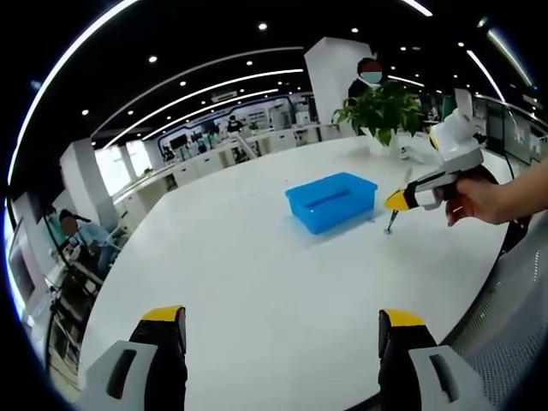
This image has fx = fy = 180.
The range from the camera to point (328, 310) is 20.0 centimetres.
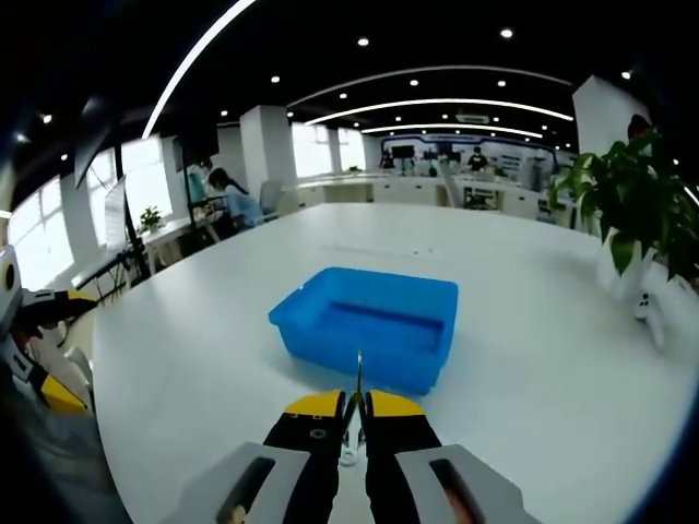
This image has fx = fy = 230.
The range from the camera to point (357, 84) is 305.2 centimetres.
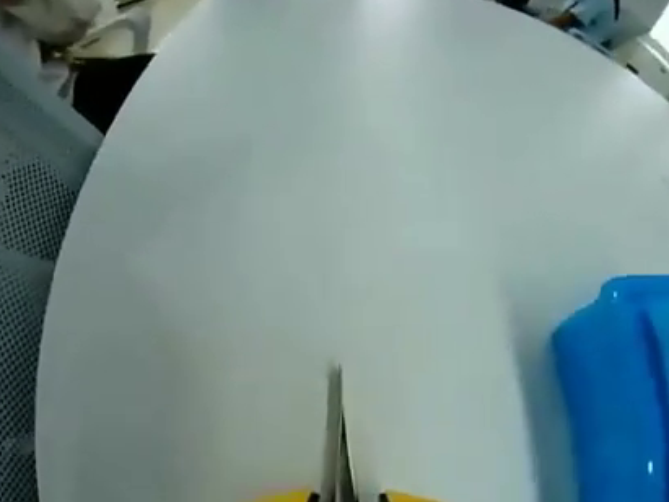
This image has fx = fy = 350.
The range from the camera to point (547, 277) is 16.4 centimetres.
